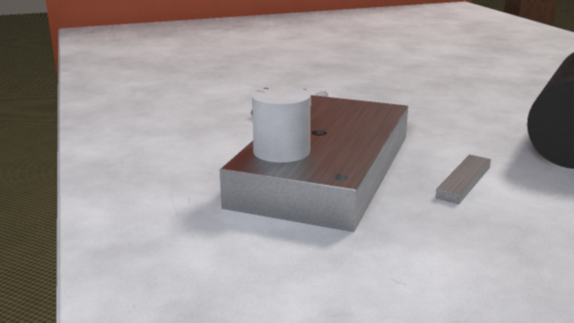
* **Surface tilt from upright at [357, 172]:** 90 degrees
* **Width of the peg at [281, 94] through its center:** 3.3 centimeters
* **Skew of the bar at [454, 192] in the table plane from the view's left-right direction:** 57 degrees
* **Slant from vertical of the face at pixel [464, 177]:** 90 degrees
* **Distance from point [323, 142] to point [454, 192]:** 8.3 centimeters
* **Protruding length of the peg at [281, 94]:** 3.5 centimeters
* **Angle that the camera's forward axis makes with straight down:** 66 degrees
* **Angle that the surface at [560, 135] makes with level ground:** 90 degrees
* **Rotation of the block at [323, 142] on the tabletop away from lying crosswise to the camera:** 69 degrees
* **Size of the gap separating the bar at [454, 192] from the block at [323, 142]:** 3.4 centimeters
